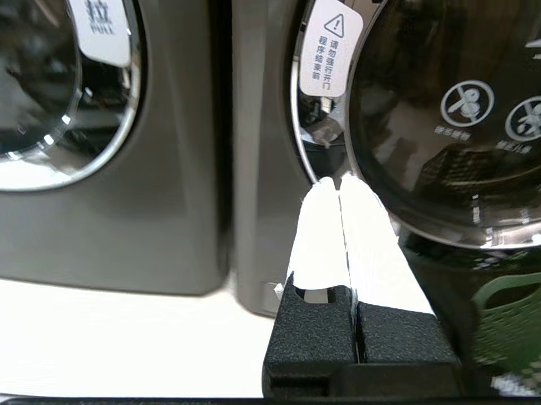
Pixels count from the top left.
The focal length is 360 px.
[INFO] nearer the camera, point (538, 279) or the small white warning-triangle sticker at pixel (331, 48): small white warning-triangle sticker at pixel (331, 48)
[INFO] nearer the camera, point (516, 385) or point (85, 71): point (85, 71)
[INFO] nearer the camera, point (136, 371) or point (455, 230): point (455, 230)
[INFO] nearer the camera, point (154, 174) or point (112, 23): point (112, 23)
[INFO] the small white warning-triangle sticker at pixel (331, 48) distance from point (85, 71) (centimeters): 28.8
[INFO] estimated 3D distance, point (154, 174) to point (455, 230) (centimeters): 44.3
